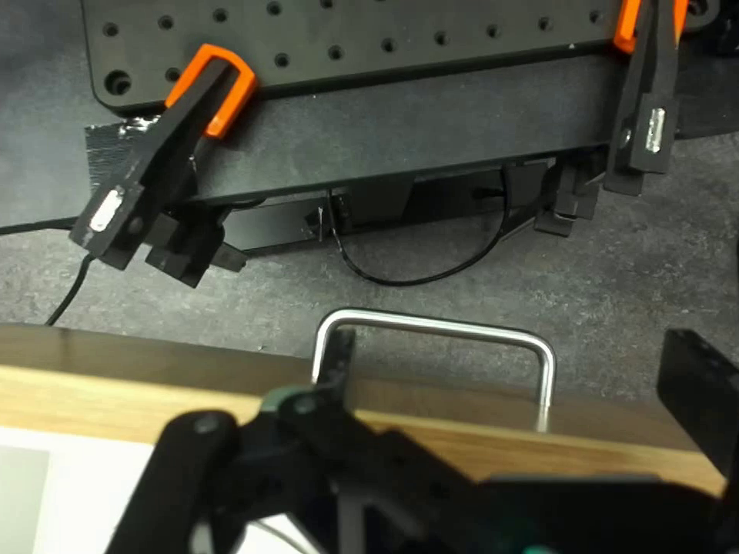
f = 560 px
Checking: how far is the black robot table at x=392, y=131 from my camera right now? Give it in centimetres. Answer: The camera is separated from the black robot table at x=392, y=131 by 27.6 cm.
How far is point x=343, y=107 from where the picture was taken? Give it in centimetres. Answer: Measured from the camera, point x=343, y=107 is 27.6 cm away.
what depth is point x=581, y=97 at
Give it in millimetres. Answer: Measured from the camera, point x=581, y=97 is 275 mm away.
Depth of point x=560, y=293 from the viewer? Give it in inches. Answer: The camera sees point x=560, y=293 at a depth of 39.1 in.
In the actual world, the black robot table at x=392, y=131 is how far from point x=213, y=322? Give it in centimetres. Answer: The 3D distance between the black robot table at x=392, y=131 and point x=213, y=322 comes to 80.1 cm.
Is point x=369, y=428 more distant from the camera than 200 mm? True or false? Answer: false
